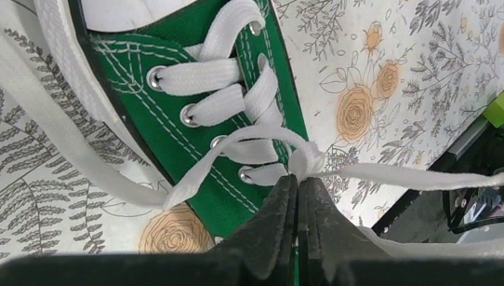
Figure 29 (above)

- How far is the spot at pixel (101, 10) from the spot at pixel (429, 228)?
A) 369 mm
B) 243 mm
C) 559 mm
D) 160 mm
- A
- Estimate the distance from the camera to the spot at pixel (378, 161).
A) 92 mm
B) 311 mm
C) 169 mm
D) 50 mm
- B
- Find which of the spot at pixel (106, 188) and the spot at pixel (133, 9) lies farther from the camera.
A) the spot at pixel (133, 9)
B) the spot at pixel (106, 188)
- B
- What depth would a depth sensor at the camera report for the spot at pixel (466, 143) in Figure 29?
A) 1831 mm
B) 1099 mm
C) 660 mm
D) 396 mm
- D
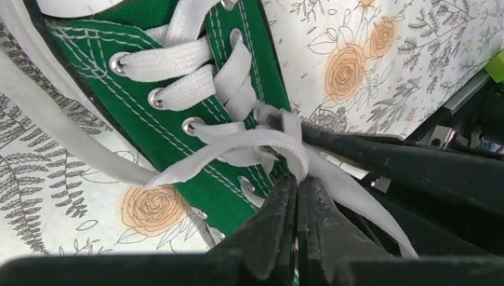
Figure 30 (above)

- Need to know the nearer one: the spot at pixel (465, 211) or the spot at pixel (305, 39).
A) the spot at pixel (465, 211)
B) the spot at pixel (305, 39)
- A
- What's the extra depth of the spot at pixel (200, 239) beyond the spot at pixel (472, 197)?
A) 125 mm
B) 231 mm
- A
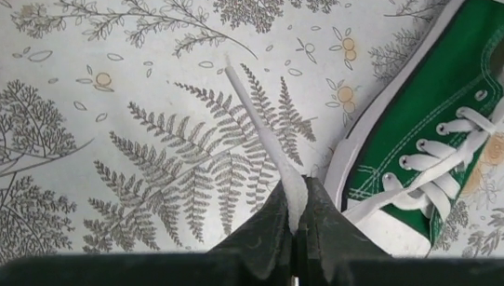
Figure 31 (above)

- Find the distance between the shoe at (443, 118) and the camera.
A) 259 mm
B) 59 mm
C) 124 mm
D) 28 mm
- A
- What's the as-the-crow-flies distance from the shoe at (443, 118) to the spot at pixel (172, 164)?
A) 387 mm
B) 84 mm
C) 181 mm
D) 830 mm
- C
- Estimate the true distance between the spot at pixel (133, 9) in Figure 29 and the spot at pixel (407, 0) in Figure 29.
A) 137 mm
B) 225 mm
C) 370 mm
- B
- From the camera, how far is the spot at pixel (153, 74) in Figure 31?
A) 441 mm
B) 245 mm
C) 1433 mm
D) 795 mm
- B
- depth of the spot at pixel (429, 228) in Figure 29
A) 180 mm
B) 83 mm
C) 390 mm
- C
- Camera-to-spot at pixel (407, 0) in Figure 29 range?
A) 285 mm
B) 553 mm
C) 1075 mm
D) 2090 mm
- A
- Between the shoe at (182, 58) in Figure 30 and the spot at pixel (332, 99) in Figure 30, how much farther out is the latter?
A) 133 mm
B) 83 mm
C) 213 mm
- A
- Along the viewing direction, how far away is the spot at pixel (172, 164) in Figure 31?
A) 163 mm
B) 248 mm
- B
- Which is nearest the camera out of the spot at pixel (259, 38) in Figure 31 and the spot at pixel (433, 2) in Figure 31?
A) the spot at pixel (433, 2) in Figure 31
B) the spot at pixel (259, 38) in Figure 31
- B
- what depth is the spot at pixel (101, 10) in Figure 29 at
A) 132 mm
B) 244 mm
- A
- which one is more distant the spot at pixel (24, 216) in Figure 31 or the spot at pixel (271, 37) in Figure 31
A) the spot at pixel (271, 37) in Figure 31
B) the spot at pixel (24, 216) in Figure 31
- A
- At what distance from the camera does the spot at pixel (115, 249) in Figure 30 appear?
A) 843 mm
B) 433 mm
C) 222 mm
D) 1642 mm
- C
